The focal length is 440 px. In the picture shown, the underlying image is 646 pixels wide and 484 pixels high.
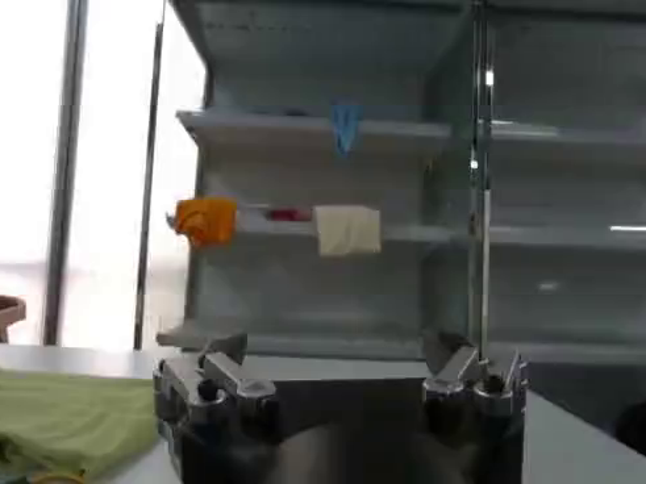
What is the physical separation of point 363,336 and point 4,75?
2029mm

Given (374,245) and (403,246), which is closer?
(374,245)

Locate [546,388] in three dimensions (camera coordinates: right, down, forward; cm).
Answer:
(82.5, 54.1, 158.1)

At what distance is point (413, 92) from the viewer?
5.877 feet

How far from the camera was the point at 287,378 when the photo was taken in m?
0.660

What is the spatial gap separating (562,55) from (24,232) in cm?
230.6

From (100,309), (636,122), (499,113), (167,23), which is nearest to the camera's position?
(167,23)

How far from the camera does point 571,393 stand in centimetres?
158.8

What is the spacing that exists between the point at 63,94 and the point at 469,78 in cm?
177.6

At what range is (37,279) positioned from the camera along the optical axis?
196.4 cm

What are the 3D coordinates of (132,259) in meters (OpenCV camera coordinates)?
(-0.854, 0.081, 1.952)

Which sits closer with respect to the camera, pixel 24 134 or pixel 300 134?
pixel 300 134

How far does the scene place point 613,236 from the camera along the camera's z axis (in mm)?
1318

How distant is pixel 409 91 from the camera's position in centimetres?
179.2

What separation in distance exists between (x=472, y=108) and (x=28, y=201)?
1934 millimetres

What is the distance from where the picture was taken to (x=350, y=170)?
5.783 ft

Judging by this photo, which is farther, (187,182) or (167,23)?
(187,182)

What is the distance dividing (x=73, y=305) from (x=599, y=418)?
87.21 inches

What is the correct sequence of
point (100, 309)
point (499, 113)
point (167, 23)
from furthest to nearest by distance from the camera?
point (100, 309)
point (499, 113)
point (167, 23)

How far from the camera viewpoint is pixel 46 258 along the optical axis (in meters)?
1.966

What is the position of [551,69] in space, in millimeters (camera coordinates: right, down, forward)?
(787, -593, 1493)

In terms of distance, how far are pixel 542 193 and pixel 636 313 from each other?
59.1 centimetres

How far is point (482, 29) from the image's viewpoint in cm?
126.2
